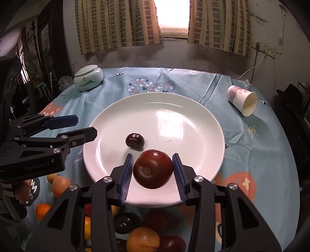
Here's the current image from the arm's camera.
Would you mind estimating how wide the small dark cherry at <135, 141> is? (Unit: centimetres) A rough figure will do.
Around 3cm across.

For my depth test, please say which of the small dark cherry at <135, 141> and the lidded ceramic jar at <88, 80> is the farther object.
I think the lidded ceramic jar.

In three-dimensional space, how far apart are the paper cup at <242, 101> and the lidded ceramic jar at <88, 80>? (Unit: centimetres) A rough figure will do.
Looks like 52cm.

